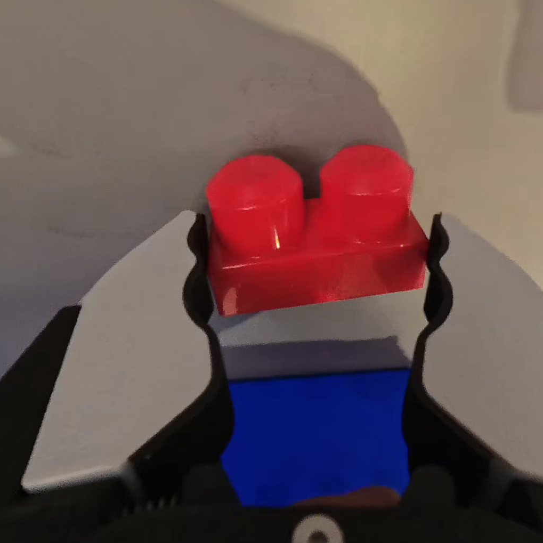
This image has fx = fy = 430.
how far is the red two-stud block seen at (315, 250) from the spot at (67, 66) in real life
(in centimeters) 8.3 centimeters
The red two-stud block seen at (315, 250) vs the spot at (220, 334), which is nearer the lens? the red two-stud block seen at (315, 250)
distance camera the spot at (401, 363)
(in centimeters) 23.3 centimeters
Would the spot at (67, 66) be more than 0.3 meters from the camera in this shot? no
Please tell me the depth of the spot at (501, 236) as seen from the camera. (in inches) 6.9 inches
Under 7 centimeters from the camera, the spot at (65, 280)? no
